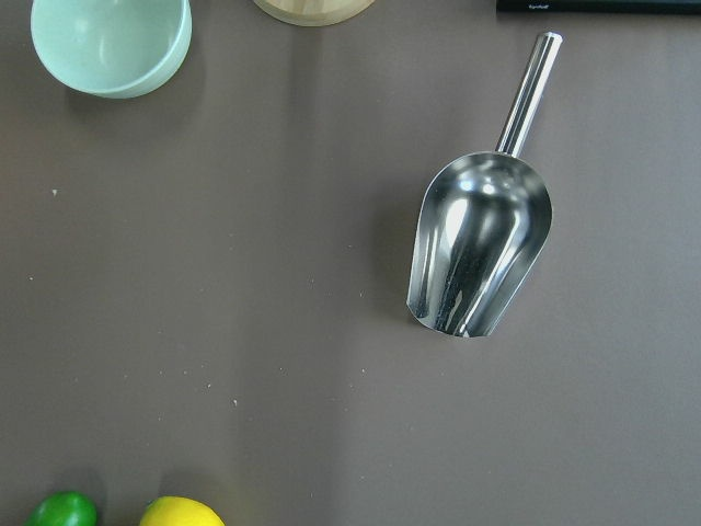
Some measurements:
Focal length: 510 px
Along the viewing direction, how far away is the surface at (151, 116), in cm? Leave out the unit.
46.4
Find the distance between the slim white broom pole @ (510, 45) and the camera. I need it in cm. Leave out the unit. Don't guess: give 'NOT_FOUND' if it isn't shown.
NOT_FOUND
